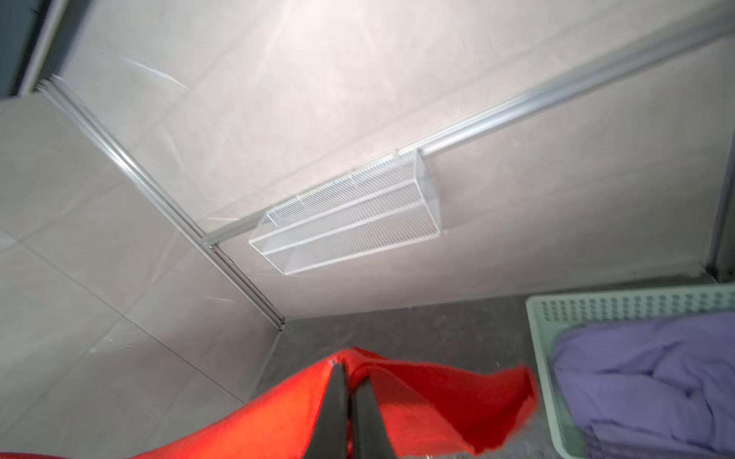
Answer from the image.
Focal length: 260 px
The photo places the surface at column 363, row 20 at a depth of 0.413 m.
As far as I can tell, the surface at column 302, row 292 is 0.922 m from the camera.
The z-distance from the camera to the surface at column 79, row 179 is 0.669 m.
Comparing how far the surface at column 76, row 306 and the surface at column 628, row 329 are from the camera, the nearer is the surface at column 628, row 329.
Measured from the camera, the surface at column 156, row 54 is 0.537 m away.
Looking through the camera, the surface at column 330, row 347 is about 0.809 m away.
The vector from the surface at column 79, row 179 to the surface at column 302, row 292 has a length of 0.675 m.
